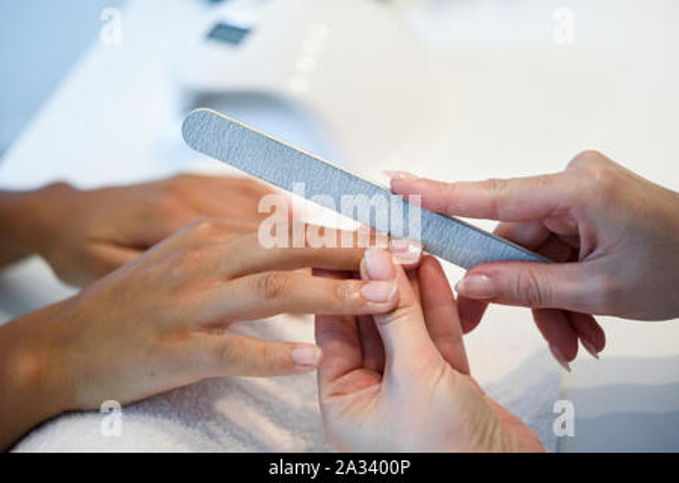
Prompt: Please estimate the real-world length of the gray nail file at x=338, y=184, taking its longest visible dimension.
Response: 16.0 cm

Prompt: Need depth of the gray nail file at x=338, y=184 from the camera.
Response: 38.1 cm

